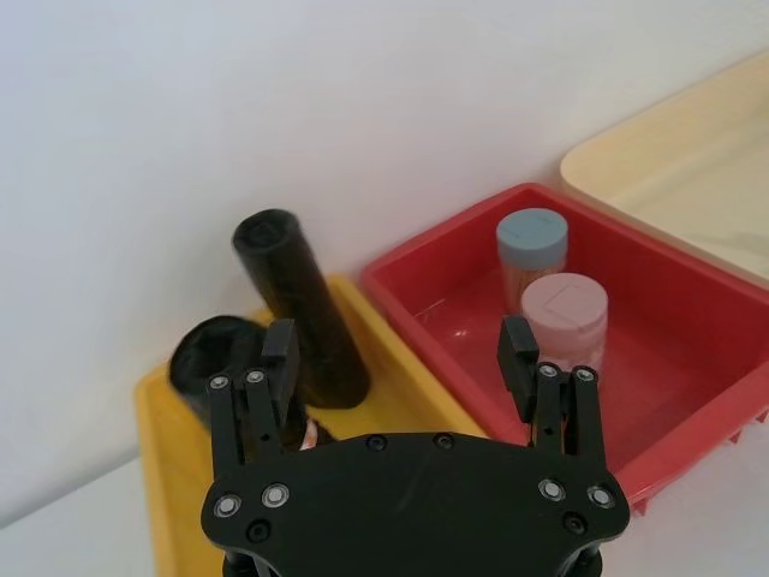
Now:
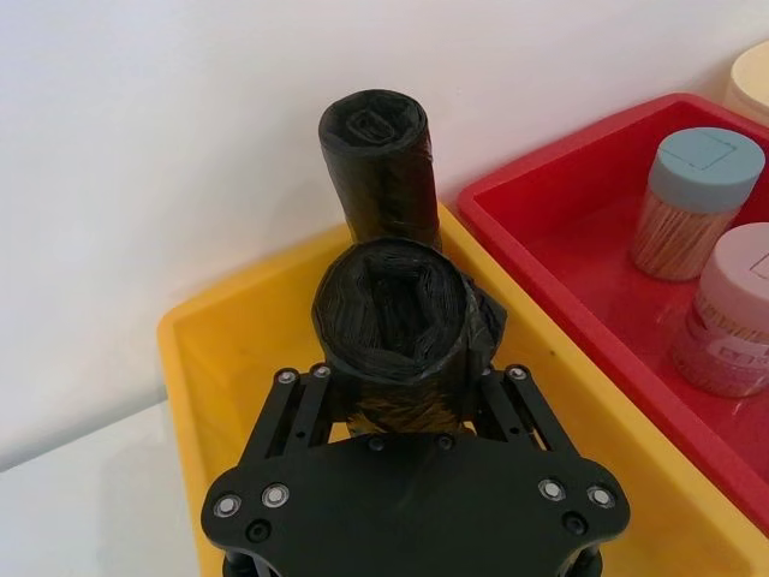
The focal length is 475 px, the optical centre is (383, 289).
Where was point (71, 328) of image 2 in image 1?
[65, 397]
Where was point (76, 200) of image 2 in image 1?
[71, 298]
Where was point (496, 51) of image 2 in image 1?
[371, 170]
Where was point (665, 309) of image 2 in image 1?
hidden
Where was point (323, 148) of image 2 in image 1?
[235, 251]
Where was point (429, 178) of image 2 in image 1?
[310, 264]
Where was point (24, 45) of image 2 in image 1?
[41, 202]
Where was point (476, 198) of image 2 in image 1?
[373, 275]
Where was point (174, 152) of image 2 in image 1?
[141, 259]
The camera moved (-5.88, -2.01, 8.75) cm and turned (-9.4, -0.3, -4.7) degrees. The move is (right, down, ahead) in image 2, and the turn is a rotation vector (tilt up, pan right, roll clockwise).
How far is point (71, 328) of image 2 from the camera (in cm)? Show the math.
In image 1: (65, 397)
Lens distortion: small
Corrected for the turn = (65, 397) rotated by (9.4, 0.3, 4.7) degrees = (70, 292)
Parallax in y = 292 - 328 = -36 px
Pixels from centre = 292 - 289 = 3 px
Depth = (focal length * move down - pixels from centre * move ahead) / parallax = (475 * (-2.01) - 3 * 8.75) / (-36) = (-954.75 - 26.25) / (-36) = -981 / (-36) = 27.2 cm
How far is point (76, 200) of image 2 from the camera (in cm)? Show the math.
In image 1: (71, 298)
Lens distortion: small
Corrected for the turn = (71, 298) rotated by (9.4, 0.3, 4.7) degrees = (73, 194)
Parallax in y = 194 - 200 = -6 px, too small to triangulate
Depth: about 22.5 cm
